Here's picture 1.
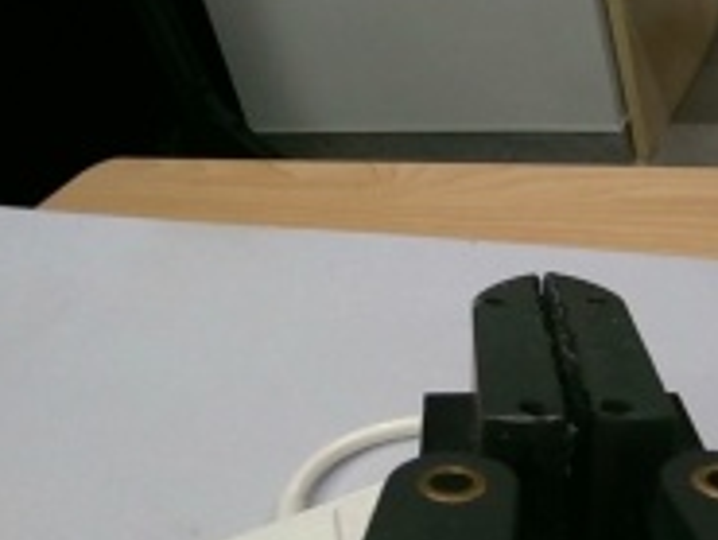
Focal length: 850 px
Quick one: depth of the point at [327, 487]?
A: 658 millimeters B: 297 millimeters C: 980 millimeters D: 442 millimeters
B

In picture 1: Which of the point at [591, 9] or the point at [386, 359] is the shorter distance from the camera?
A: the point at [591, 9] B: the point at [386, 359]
B

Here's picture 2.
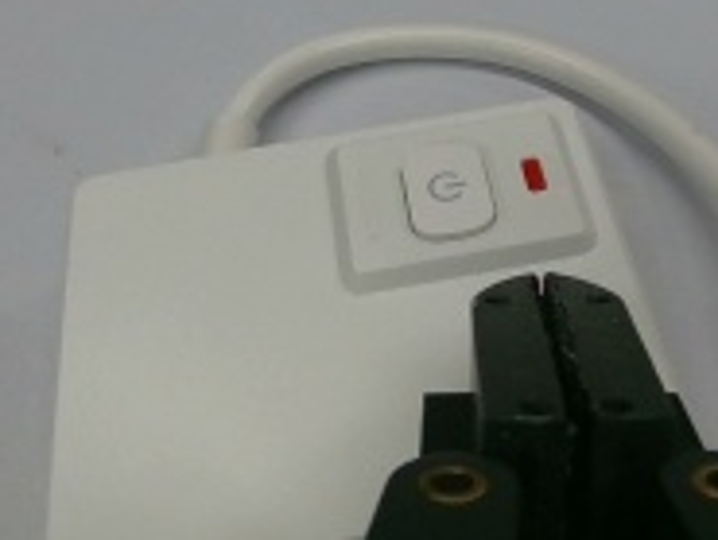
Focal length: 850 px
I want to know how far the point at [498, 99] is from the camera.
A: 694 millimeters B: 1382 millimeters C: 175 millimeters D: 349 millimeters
C

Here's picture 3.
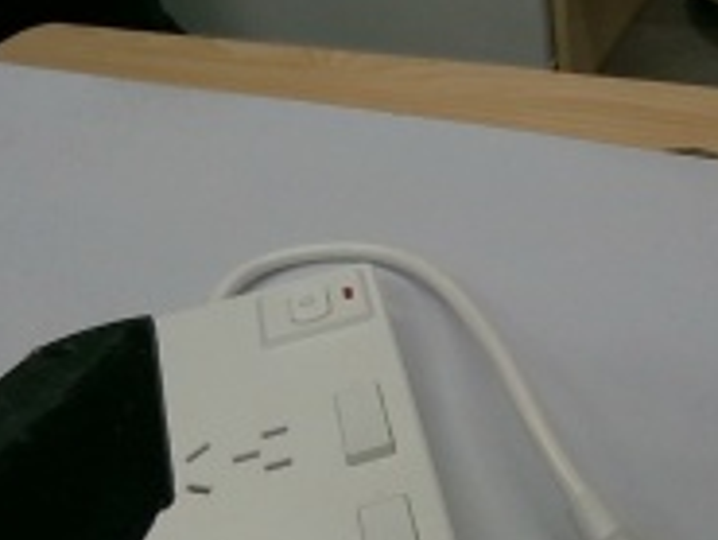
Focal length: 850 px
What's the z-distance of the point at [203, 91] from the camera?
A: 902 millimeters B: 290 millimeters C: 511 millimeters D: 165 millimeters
C

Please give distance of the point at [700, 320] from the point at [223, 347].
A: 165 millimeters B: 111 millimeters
A

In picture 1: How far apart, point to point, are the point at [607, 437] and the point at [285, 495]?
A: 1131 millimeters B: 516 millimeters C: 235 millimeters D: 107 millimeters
C

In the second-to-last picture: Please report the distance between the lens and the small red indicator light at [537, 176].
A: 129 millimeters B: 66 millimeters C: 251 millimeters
A

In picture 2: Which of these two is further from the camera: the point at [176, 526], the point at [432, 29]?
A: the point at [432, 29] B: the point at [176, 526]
A

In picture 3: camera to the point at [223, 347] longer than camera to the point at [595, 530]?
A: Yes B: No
A

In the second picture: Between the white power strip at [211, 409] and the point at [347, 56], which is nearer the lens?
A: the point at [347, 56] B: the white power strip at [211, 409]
B

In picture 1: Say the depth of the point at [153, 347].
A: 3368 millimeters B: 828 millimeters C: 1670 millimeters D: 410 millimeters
D

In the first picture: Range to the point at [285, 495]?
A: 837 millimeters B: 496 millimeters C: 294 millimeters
C

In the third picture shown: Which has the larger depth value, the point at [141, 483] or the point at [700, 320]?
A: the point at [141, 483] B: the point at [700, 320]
B

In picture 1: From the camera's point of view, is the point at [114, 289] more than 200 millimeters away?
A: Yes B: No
A

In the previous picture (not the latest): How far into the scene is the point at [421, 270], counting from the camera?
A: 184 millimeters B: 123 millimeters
B

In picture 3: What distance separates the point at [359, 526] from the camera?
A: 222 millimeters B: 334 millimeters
A

